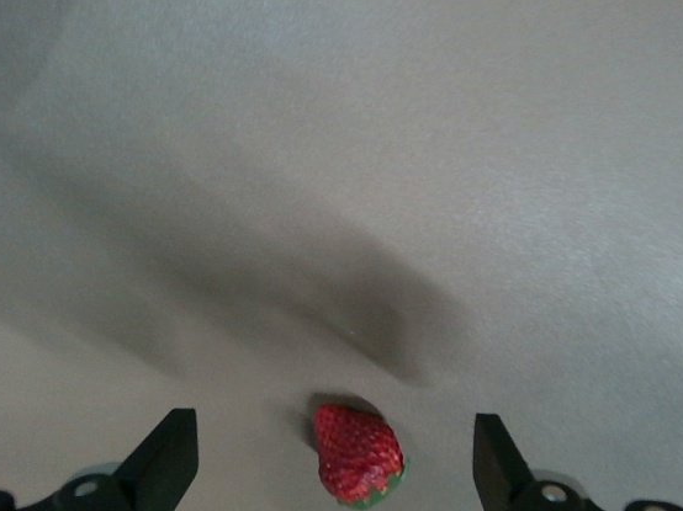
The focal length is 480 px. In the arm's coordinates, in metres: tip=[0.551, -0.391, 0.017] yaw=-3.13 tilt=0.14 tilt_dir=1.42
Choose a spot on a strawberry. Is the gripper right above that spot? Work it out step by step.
Strawberry: at (360, 457)
Going straight down, the gripper lands at: (340, 409)
Error right in the image ~ 0.008 m
Error up in the image ~ -0.013 m
Image right, in the arm's axes = (cos(yaw), sin(yaw)) = (cos(-3.13), sin(-3.13)) = (-1.000, -0.012)
Image up, in the arm's axes = (-sin(yaw), cos(yaw)) = (0.012, -1.000)
Move = error right * image right + error up * image up = 0.008 * (-1.000, -0.012) + (-0.013) * (0.012, -1.000) = (-0.008, 0.013) m
Target = tip + move = (0.551, -0.391) + (-0.008, 0.013) = (0.543, -0.378) m
Distance to move = sqrt((-0.008)**2 + 0.013**2) = 0.015 m
Lined up (within 0.02 m)? 0.015 < 0.02, so yes
